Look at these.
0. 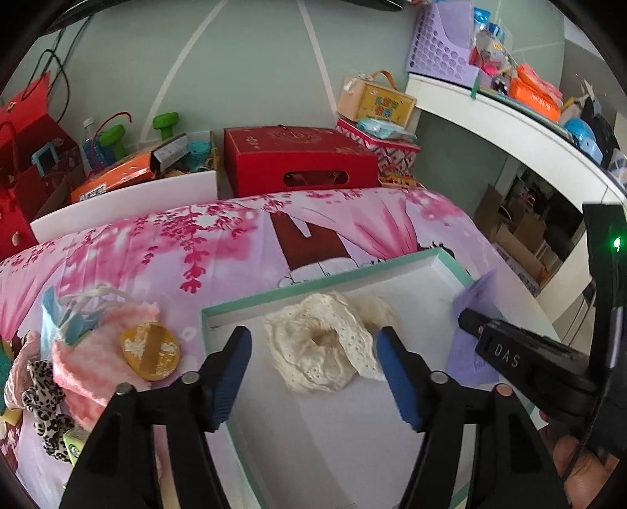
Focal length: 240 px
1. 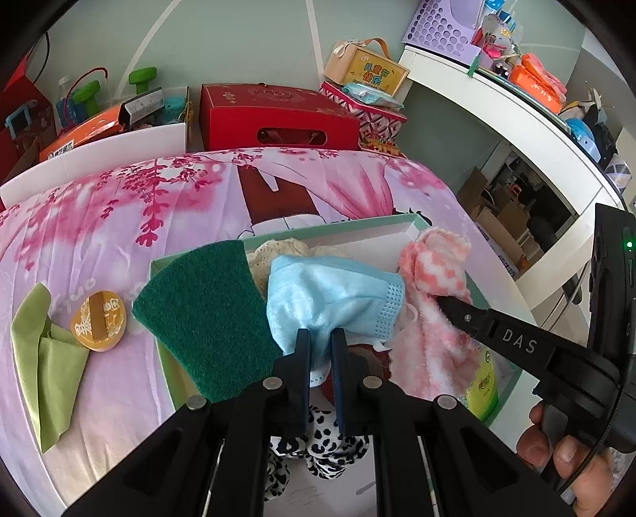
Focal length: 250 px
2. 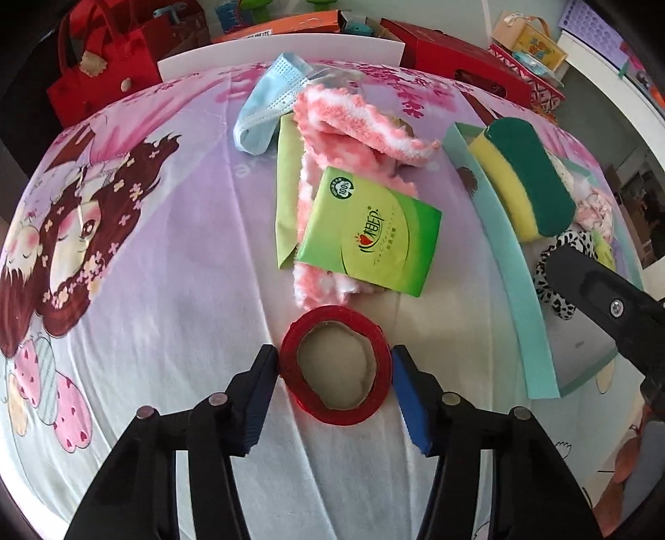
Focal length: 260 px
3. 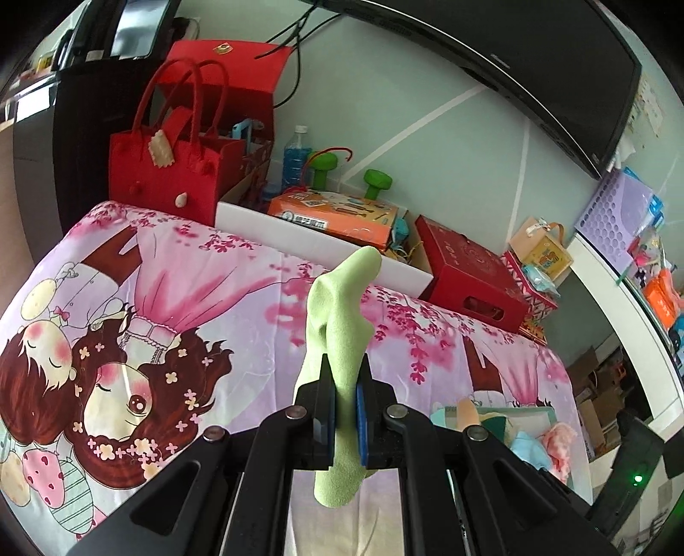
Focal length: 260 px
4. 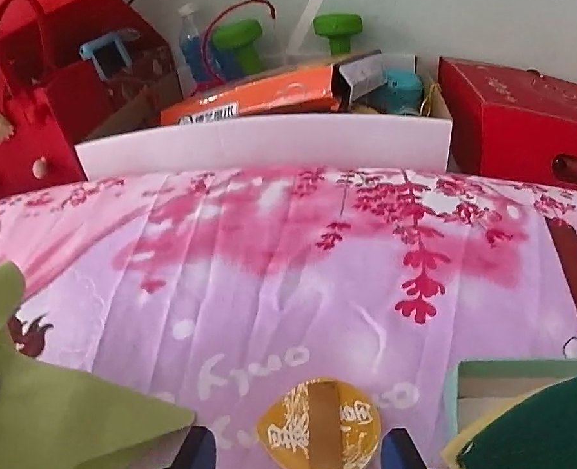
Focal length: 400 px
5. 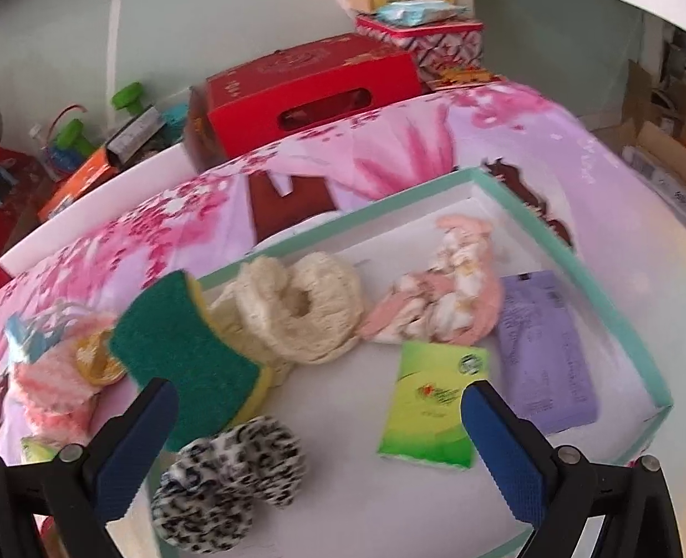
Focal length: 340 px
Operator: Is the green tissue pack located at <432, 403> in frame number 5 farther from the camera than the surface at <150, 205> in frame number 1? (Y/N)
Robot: N
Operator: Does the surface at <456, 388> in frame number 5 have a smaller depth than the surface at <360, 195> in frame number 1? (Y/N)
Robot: Y
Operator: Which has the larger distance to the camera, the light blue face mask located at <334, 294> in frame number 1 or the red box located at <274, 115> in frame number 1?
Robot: The red box
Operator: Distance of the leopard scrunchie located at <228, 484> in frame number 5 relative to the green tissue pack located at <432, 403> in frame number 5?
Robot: 11 cm
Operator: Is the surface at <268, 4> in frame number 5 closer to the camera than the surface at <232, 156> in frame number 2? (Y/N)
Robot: N
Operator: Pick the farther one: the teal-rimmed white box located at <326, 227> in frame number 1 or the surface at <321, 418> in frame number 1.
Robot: The teal-rimmed white box located at <326, 227> in frame number 1
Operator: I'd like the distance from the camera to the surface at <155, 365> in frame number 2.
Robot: 11 cm
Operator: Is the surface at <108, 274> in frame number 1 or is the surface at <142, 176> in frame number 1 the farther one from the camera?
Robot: The surface at <142, 176> in frame number 1
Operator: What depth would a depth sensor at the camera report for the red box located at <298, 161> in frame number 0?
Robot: 45 cm
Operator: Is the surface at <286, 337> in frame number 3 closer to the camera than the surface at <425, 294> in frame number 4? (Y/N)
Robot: N
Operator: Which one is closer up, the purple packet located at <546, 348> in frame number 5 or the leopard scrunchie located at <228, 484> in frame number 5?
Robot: The leopard scrunchie
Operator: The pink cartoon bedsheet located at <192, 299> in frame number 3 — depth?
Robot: 28 cm
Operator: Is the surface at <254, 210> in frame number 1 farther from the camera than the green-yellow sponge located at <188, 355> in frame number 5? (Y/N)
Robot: Y
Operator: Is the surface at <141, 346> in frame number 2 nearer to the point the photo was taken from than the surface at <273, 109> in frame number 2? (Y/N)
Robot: Y
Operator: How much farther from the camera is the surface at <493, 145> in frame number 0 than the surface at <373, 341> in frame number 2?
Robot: 89 cm
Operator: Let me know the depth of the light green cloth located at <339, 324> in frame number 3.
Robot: 10 cm
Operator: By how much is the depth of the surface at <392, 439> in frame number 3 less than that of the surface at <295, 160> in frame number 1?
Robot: 27 cm
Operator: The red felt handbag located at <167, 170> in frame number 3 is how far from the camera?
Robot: 36 cm
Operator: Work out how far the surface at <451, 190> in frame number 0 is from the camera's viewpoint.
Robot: 113 cm
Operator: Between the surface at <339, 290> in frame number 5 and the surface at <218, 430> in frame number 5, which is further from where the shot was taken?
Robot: The surface at <339, 290> in frame number 5
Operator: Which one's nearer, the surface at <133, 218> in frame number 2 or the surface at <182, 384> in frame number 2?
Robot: The surface at <182, 384> in frame number 2
